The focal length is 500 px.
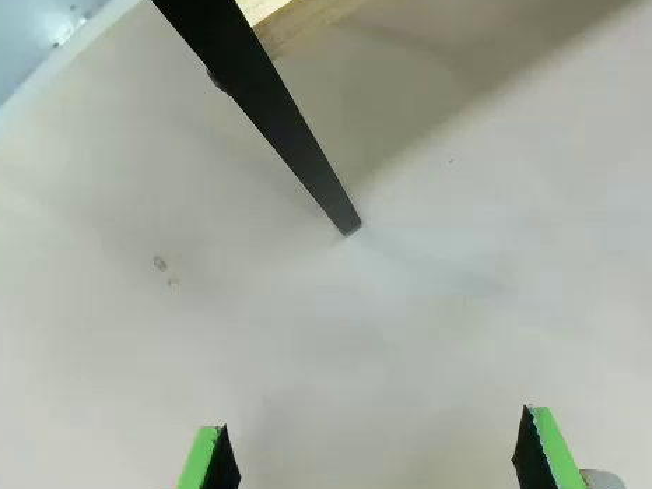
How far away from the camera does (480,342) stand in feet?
0.697

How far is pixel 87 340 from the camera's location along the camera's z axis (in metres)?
0.232

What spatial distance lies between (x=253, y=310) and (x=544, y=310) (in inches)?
5.20

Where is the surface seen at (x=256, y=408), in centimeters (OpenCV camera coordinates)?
(-3.2, 7.4, 21.8)

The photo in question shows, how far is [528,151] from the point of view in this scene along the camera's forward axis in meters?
0.224

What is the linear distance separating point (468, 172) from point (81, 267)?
195 millimetres

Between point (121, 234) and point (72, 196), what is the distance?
40mm

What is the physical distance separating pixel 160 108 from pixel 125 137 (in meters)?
0.024

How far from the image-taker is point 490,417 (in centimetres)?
20.8

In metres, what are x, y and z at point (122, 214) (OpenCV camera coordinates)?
(-0.102, -0.017, 0.240)

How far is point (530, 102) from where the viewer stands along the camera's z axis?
22.7 centimetres

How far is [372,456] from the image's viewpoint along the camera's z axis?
0.211m

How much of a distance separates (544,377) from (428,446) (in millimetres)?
61

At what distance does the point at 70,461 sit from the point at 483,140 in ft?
0.862

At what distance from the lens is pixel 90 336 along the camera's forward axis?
0.233m

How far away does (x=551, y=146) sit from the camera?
0.731ft

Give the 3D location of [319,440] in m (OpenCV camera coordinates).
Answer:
(-0.003, 0.087, 0.213)

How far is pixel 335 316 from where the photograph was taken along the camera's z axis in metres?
0.221
